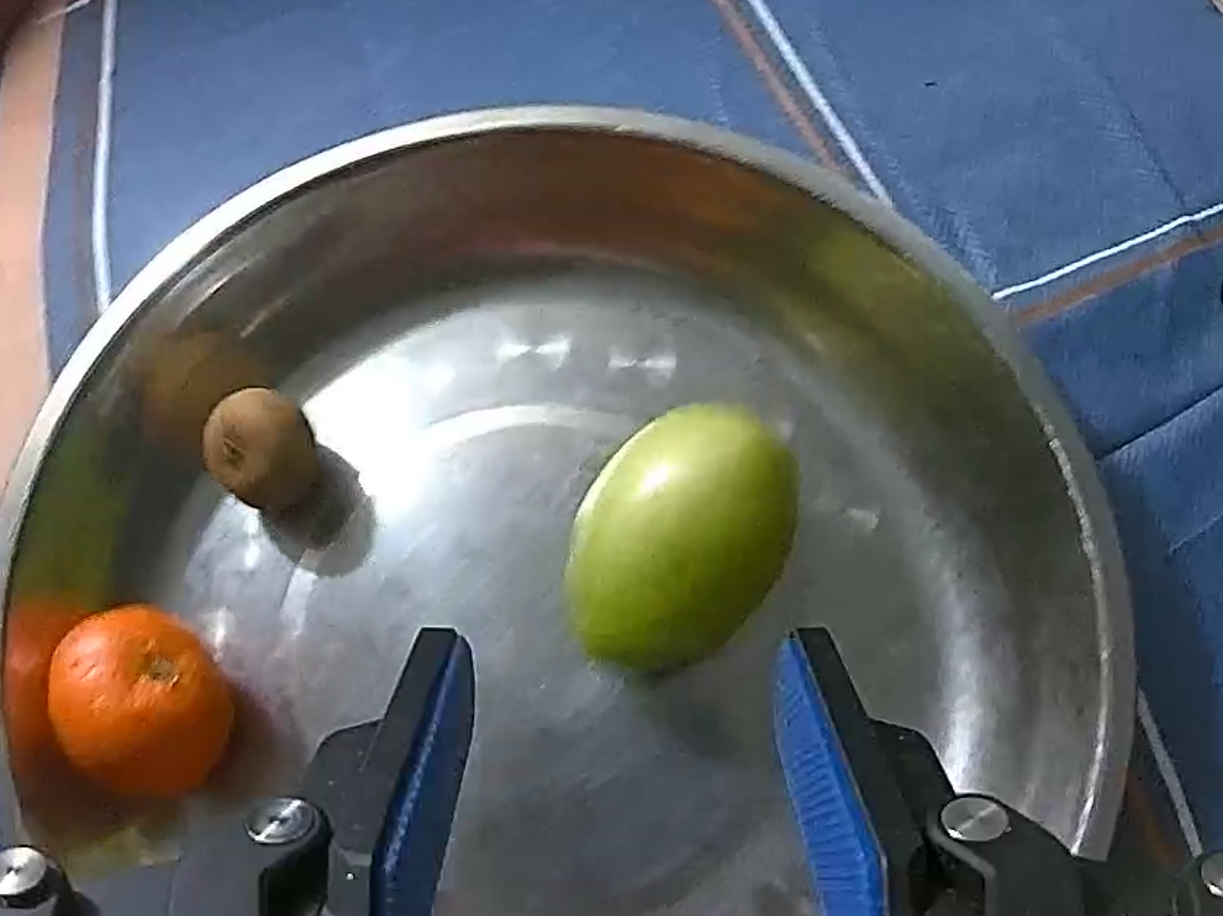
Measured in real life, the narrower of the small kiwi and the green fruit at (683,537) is the small kiwi.
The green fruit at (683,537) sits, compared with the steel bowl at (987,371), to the left in the photo.
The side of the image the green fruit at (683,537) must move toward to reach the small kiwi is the left.
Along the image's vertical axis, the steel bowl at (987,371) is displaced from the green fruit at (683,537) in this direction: up.
